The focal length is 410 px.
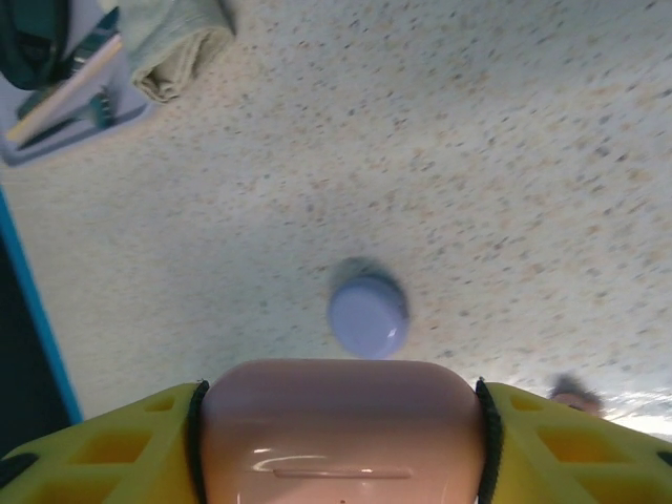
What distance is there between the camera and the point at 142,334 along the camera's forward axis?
0.404 meters

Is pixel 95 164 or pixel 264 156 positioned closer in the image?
pixel 264 156

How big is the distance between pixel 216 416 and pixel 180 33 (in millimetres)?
235

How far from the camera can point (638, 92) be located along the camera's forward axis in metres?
0.158

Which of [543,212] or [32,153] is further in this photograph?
[32,153]

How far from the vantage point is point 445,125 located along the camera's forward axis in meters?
0.200

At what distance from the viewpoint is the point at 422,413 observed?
0.246 feet

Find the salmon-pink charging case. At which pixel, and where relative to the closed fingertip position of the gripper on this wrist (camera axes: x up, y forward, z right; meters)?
[341, 420], offset (0.005, -0.019, -0.001)

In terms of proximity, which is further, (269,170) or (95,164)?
(95,164)

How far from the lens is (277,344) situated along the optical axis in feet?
0.990

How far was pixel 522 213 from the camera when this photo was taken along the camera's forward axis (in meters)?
0.191

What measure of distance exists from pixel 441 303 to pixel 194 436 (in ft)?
0.553

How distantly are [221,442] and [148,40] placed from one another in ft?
0.859

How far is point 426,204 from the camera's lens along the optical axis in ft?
0.705

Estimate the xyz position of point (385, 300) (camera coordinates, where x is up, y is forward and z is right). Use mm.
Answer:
(-24, 223, 26)

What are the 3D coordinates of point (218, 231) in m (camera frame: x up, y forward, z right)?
(0.018, 0.307, -0.089)

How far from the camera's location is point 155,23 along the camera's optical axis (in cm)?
24.9

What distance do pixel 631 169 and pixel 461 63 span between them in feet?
0.282
